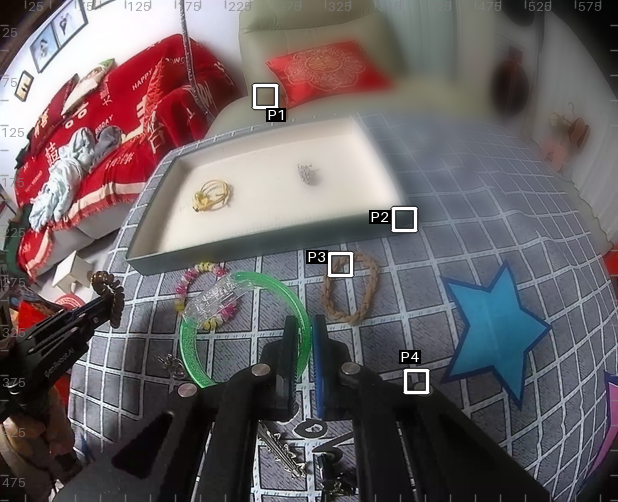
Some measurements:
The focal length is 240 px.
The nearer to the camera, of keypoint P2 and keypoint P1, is keypoint P2.
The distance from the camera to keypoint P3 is 202 millimetres.
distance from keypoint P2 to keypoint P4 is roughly 132 millimetres
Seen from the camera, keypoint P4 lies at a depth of 140 millimetres.
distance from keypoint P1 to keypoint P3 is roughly 854 millimetres
